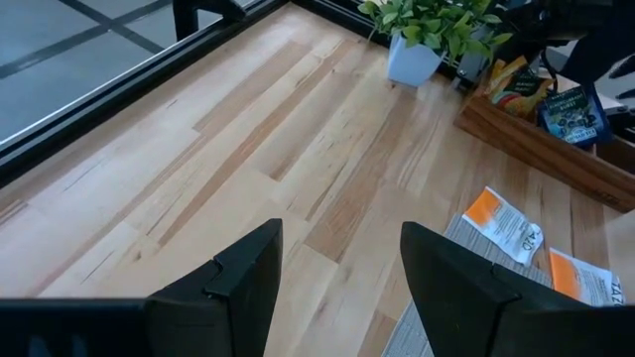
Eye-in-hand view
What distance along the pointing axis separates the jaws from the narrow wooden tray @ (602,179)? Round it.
Approximately 11 inches
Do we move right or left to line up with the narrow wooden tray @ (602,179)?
Right
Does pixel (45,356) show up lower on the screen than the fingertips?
Yes
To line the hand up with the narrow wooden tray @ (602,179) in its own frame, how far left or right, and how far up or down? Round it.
Right 13 inches; down 3 inches
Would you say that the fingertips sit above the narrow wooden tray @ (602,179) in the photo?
No
